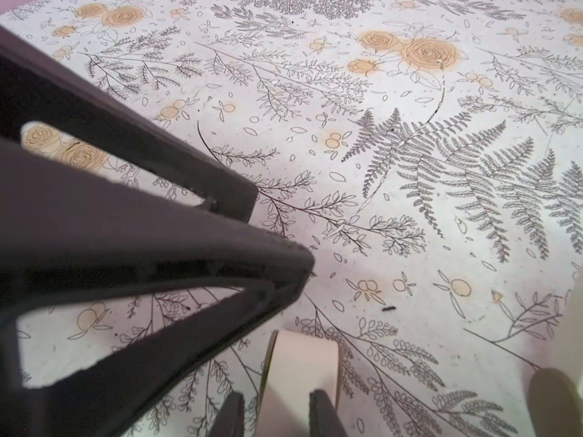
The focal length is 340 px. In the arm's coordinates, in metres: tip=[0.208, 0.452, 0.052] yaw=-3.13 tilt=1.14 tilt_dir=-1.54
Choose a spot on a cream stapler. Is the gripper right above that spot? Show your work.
Cream stapler: at (293, 370)
Where the gripper would land: (272, 412)
Error right in the picture ≈ 0.006 m
Error up in the picture ≈ 0.010 m
Picture right, in the arm's axes = (cos(yaw), sin(yaw)) = (cos(-3.13), sin(-3.13)) = (-1.000, -0.012)
Picture up, in the arm's axes = (-sin(yaw), cos(yaw)) = (0.012, -1.000)
Move = error right × picture right + error up × picture up = 0.006 × (-1.000, -0.012) + 0.010 × (0.012, -1.000) = (-0.006, -0.010) m
Goal = tip + move = (0.208, 0.452) + (-0.006, -0.010) = (0.202, 0.442) m
Length of the move = √((-0.006)² + (-0.010)²) = 0.012 m
Lined up (within 0.02 m)? 0.012 < 0.02, so yes
